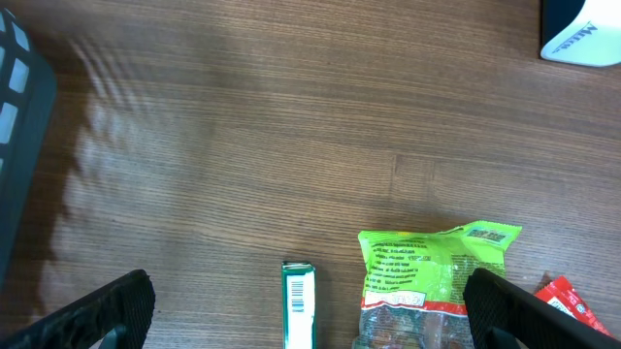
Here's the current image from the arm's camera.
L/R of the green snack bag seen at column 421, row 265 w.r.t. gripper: right
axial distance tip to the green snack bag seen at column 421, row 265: 11.5 cm
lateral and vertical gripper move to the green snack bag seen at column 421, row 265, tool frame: right by 8.5 cm, down by 9.6 cm
